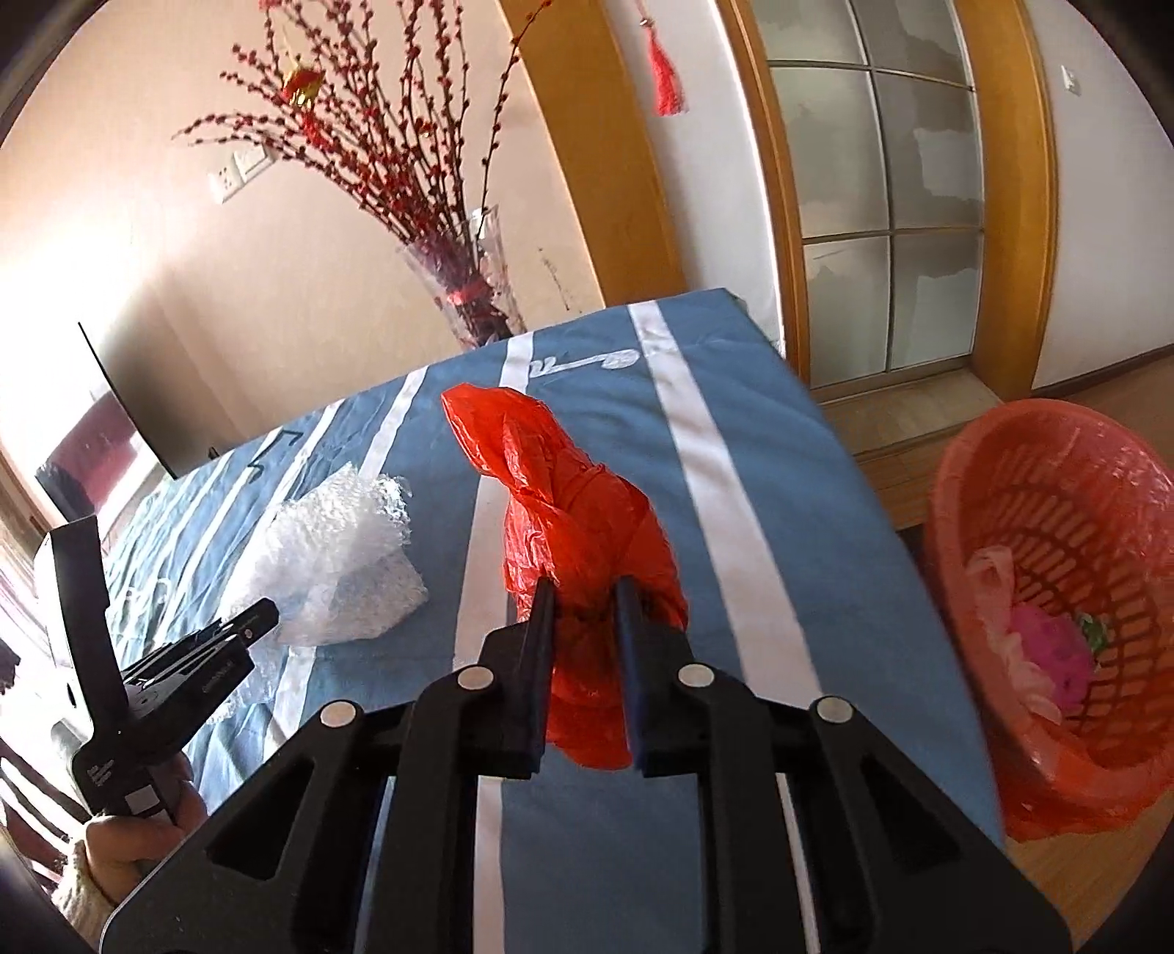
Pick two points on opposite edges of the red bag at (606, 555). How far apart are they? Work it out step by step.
Actual span ≈ 5.3 cm
Endpoints: (506, 587), (665, 537)
Span in pixels = √((665 - 506)² + (587 - 537)²) = 167 px
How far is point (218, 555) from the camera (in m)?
0.35
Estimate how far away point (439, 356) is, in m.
0.90
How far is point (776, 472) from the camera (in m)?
0.23
